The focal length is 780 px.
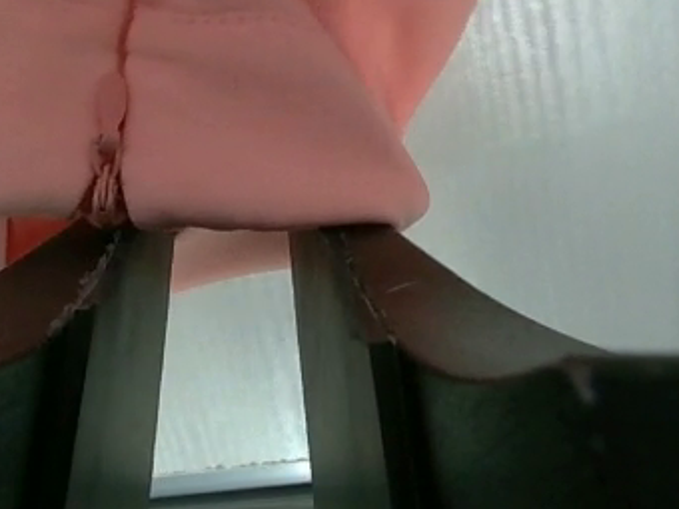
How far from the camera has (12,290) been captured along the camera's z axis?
3.41 inches

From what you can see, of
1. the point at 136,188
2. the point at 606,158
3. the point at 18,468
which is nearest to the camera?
the point at 18,468

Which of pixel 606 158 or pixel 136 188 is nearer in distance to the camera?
pixel 136 188

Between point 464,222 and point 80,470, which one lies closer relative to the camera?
point 80,470

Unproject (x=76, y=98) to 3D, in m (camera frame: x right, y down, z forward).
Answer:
(-0.048, -0.029, 0.141)

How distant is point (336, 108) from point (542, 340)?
7.0 cm

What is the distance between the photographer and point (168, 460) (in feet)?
0.64

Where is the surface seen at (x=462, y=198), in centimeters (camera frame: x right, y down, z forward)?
(2.7, -1.2, 17.7)

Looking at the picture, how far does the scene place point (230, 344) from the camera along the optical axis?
0.609ft

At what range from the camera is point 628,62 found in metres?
0.17

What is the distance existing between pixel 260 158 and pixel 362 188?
0.02 metres

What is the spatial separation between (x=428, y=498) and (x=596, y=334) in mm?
139

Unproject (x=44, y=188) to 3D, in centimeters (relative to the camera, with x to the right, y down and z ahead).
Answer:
(-5.3, -1.1, 13.8)

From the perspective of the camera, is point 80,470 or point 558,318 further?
point 558,318

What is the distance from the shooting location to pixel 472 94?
0.553ft

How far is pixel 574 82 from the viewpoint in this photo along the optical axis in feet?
0.56

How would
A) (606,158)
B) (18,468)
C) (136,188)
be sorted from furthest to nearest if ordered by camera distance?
(606,158) → (136,188) → (18,468)

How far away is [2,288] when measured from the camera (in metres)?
0.09

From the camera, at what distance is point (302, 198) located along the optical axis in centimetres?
12.2

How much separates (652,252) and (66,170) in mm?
127

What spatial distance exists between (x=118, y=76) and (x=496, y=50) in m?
0.08

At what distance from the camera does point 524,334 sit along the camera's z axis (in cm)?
7.6

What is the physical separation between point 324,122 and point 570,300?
83 mm
